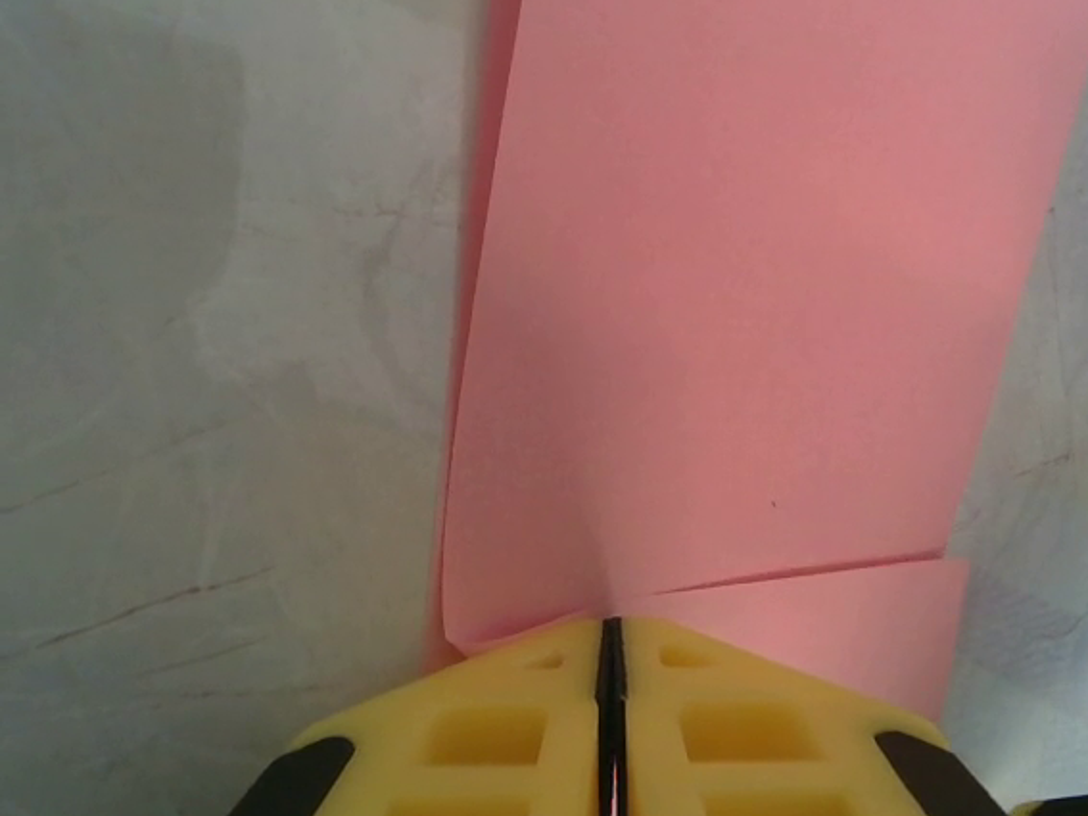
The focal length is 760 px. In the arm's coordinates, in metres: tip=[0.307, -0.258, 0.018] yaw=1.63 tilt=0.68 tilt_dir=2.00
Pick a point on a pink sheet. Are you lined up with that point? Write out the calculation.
Pink sheet: at (787, 120)
Spot straight below the gripper: (600, 649)
Gap right in the image ~ 0.028 m
Gap up in the image ~ 0.064 m
Image right, in the arm's axes = (cos(yaw), sin(yaw)) = (cos(1.63), sin(1.63)) = (-0.059, 0.998)
Image up, in the arm's axes = (-sin(yaw), cos(yaw)) = (-0.998, -0.059)
Move = gap right * image right + gap up * image up = 0.028 * (-0.059, 0.998) + 0.064 * (-0.998, -0.059) = (-0.066, 0.024) m
Goal = tip + move = (0.307, -0.258) + (-0.066, 0.024) = (0.241, -0.234) m
Length of the move = sqrt((-0.066)**2 + 0.024**2) = 0.070 m
Lined up (within 0.02 m)? 0.070 >= 0.02, so no
